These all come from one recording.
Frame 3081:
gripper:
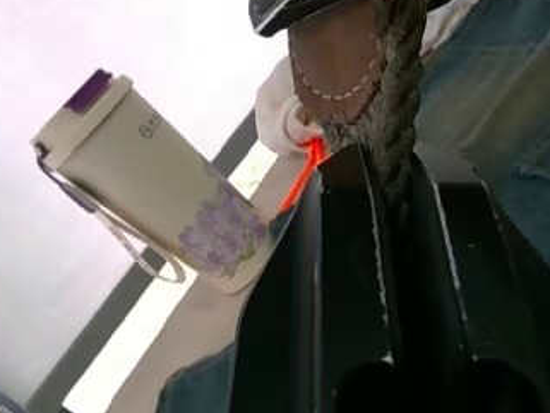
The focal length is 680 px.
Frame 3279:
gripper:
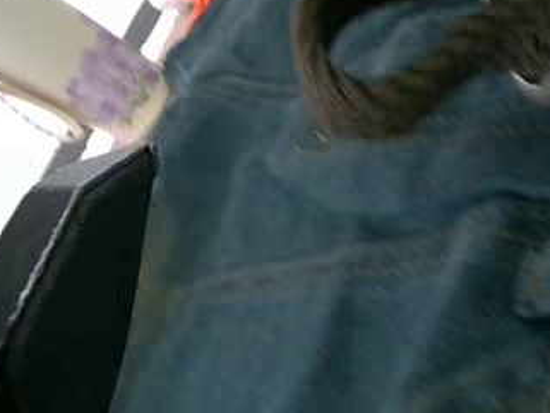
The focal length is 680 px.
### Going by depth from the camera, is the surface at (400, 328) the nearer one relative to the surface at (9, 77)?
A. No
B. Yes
B. Yes

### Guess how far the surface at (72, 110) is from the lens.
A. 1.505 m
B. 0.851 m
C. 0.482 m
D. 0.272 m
C. 0.482 m

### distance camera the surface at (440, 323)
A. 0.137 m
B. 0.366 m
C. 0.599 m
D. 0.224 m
A. 0.137 m

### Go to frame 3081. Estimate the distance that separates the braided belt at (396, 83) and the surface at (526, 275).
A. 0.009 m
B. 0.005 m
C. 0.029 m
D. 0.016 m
C. 0.029 m

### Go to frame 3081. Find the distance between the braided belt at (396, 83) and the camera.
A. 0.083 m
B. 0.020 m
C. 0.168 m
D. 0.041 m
A. 0.083 m

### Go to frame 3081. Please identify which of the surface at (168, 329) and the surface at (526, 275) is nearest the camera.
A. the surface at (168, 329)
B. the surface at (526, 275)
B. the surface at (526, 275)

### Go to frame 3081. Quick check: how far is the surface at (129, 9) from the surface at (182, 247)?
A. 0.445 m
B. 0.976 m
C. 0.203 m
A. 0.445 m

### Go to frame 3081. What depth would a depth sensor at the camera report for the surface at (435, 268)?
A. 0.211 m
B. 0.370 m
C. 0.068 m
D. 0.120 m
C. 0.068 m

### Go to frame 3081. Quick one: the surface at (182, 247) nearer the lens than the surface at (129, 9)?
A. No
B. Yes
B. Yes

